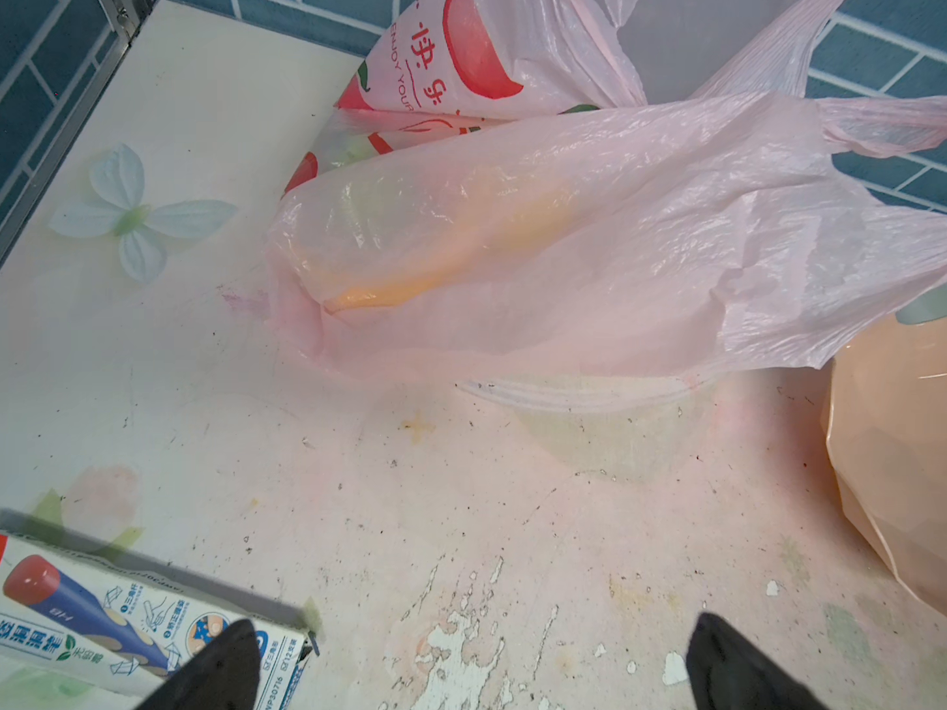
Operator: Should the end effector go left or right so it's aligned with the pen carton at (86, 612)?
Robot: Left
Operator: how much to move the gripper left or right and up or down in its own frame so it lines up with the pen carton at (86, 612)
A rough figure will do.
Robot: Left: 20 cm and down: 12 cm
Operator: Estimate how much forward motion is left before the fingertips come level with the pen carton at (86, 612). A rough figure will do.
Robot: 9 cm
